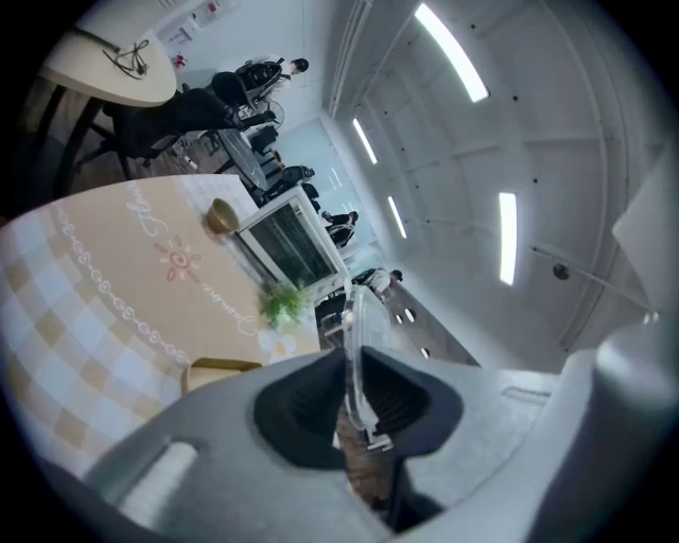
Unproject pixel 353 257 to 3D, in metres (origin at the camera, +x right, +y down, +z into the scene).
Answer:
(0.286, -0.413, 5.628)

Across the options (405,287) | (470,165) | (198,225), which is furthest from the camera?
(405,287)

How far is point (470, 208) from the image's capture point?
8.766 ft

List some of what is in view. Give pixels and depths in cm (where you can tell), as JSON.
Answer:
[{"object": "tan rectangular container", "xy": [218, 374], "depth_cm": 19.7}, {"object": "white toaster oven", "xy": [285, 243], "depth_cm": 53.5}, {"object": "clear plastic lid", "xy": [355, 345]}]

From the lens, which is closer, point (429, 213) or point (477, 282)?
point (477, 282)

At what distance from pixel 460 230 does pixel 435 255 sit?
1.760 meters

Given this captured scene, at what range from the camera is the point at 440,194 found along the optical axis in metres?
3.280

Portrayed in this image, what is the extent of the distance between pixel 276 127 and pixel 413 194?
14.191ft

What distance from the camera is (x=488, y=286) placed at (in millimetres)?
3032

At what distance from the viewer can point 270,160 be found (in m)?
3.602

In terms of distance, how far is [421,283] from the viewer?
4.451 m

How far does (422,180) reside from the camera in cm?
358.4

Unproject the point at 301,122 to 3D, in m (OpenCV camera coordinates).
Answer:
(-1.274, -4.258, 3.606)

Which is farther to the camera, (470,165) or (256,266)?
(470,165)

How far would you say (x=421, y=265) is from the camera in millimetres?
5015

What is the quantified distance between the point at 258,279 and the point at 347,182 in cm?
486.8

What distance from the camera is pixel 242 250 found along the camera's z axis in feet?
1.569

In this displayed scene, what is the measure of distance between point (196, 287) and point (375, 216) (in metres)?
5.324
